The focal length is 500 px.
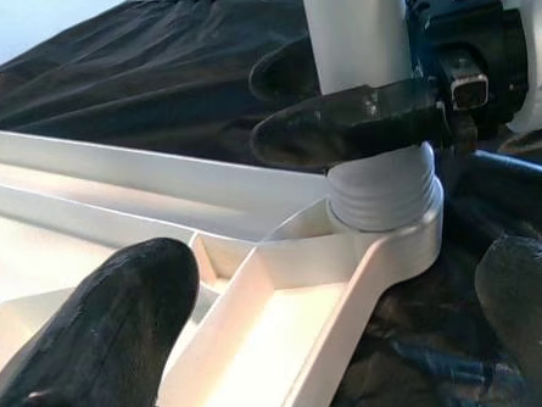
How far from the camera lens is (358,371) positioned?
0.634 feet

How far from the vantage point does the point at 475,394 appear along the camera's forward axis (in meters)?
0.177

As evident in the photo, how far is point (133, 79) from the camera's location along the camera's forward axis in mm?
481

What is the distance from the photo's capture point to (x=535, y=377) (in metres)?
0.082

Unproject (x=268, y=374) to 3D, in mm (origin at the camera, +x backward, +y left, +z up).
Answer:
(-193, 1, -67)

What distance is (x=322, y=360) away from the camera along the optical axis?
18.0cm

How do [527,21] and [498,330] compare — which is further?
[527,21]

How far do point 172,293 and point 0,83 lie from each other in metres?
0.589

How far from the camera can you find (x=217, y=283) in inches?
9.36

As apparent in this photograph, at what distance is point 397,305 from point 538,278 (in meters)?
0.137

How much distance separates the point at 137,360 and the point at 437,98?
0.409ft

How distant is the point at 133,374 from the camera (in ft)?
0.246

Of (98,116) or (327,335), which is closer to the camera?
(327,335)

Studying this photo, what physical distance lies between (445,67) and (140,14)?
0.591 meters

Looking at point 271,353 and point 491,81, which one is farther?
point 271,353

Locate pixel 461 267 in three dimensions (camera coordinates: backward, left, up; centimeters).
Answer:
(-21.9, -8.6, -2.9)

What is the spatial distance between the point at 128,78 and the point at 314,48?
13.99 inches

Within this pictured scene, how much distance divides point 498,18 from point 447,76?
27 mm

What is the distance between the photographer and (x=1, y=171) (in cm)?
38.8

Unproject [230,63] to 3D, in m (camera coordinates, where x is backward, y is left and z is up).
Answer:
(-0.446, 0.036, 0.126)

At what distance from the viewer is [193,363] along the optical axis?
7.45 inches

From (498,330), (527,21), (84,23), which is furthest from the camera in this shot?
(84,23)

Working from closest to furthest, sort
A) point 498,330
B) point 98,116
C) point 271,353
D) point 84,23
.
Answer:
1. point 498,330
2. point 271,353
3. point 98,116
4. point 84,23
